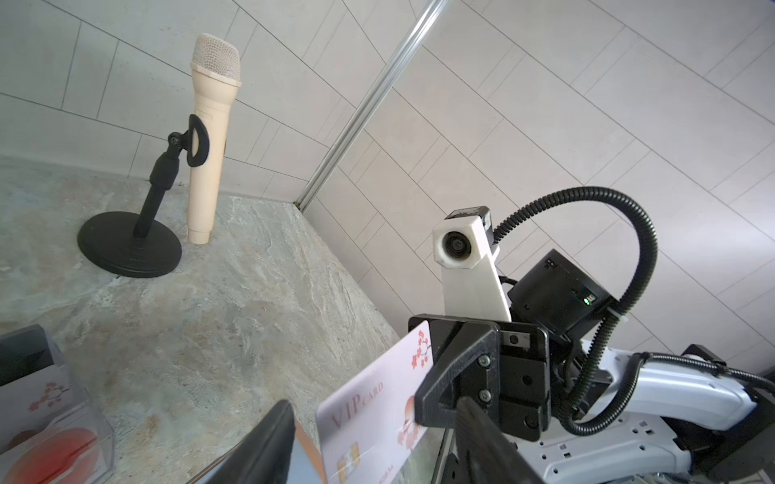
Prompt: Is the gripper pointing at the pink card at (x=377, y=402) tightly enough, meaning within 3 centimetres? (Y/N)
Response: Y

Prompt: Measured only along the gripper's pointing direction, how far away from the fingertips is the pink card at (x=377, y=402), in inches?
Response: 0.6 inches

